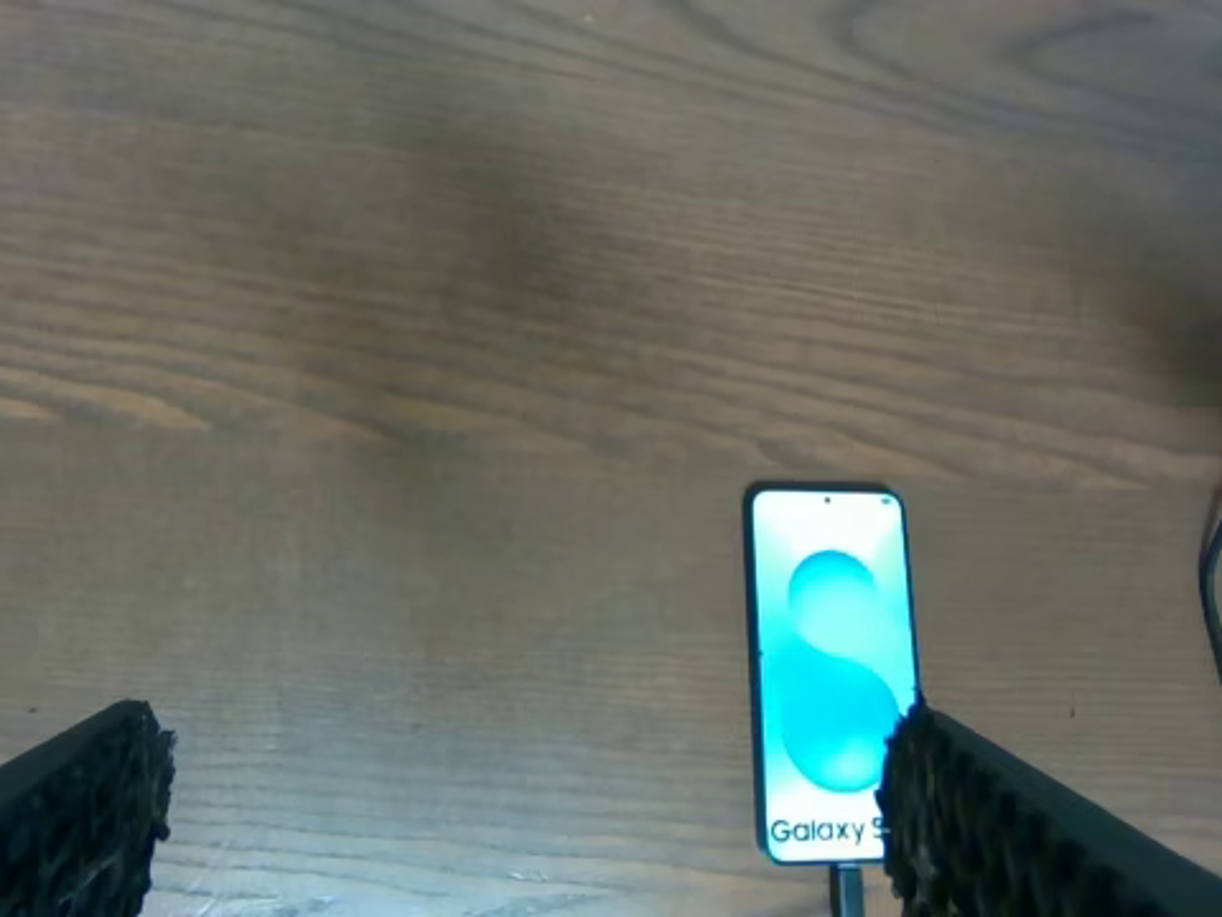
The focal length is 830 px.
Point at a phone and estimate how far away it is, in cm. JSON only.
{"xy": [823, 531], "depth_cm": 36.8}
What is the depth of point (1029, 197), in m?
0.437
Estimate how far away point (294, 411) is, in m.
0.349
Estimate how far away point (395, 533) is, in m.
0.345
